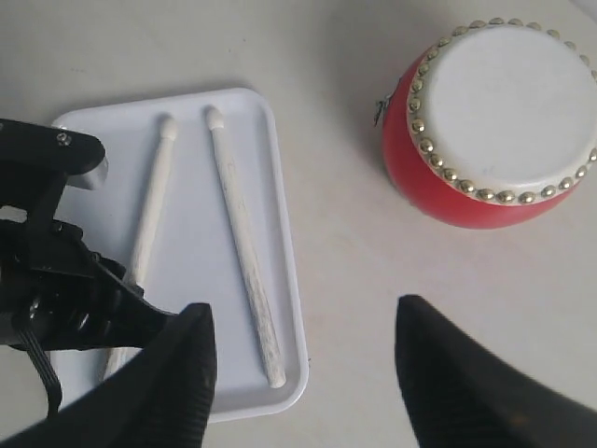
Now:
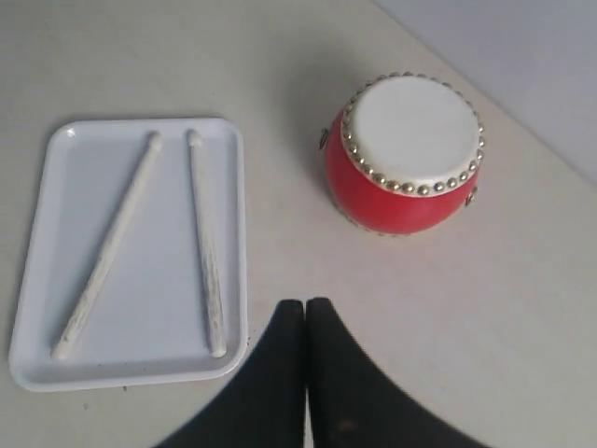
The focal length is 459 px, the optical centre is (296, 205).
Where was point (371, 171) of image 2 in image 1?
[454, 176]
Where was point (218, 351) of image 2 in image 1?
[277, 382]
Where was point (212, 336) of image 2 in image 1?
[268, 366]
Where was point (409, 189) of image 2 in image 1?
[508, 198]
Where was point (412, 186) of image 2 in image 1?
[512, 194]
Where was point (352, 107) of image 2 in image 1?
[422, 85]
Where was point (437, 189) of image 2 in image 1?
[546, 195]
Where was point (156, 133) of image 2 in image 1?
[168, 117]
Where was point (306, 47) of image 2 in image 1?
out of view
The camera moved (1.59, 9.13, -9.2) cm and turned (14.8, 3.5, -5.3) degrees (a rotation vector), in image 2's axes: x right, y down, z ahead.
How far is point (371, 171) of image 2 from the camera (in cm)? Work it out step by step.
Match in image 1: (454, 176)
Lens distortion: small
Corrected for the turn = (454, 176) rotated by (-14.8, -3.5, 5.3) degrees = (423, 309)
Shift in y = 309 - 171 = 138 px
Pixels from centre = 309 - 205 = 104 px
Depth = (focal length * move down - pixels from centre * move ahead) / shift = (459 * 9.13 - 104 * (-9.2)) / 138 = (4190.67 - (-956.8)) / 138 = 5147.47 / 138 = 37.3 cm
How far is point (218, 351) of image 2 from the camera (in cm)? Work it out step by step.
Match in image 1: (277, 382)
Lens distortion: small
Corrected for the turn = (277, 382) rotated by (-14.8, -3.5, 5.3) degrees = (219, 534)
Shift in y = 534 - 351 = 183 px
Pixels from centre = 534 - 205 = 329 px
Depth = (focal length * move down - pixels from centre * move ahead) / shift = (459 * 9.13 - 329 * (-9.2)) / 183 = (4190.67 - (-3026.8)) / 183 = 7217.47 / 183 = 39.4 cm
